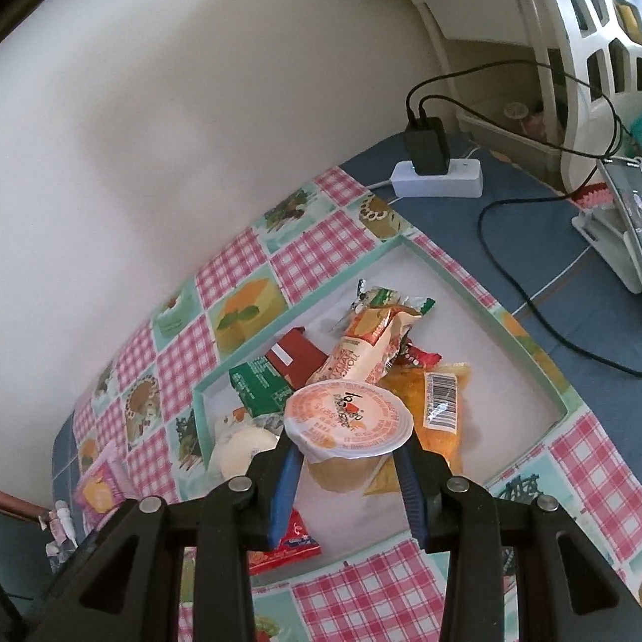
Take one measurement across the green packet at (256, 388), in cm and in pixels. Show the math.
Real size: about 4.3 cm
Edges: (240, 399), (280, 375)
Apparent size = sqrt((280 - 240)^2 + (399 - 375)^2) = 47 px
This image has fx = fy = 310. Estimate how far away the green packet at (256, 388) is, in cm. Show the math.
Depth = focal length * real size / apparent size = 310 * 4.3 / 47 = 28.4 cm
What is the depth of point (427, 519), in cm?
6.6
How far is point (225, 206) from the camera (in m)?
0.428
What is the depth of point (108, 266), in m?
0.396
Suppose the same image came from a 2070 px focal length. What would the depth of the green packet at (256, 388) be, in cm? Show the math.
Depth = focal length * real size / apparent size = 2070 * 4.3 / 47 = 189.4 cm
